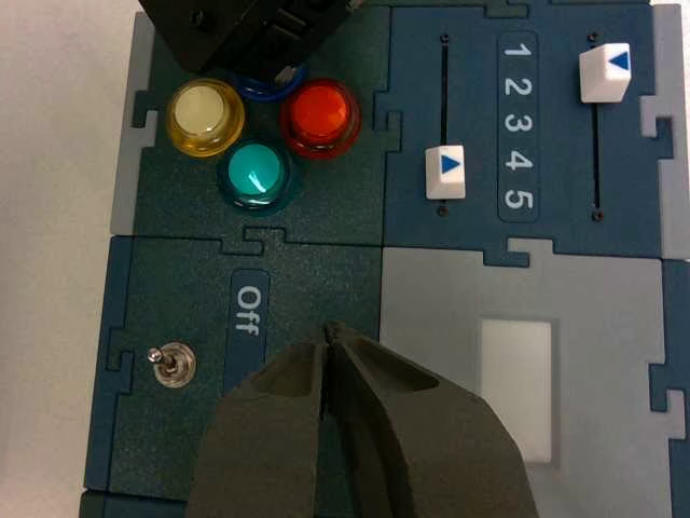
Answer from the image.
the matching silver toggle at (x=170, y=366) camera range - 16 cm
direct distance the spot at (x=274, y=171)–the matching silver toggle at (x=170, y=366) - 8 cm
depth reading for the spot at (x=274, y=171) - 17 cm
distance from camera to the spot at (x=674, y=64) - 18 cm
